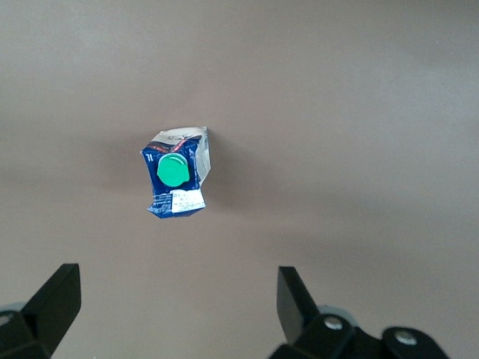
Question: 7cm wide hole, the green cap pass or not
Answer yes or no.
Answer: Yes.

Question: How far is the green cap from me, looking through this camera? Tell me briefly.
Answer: Somewhere near 34.4cm.

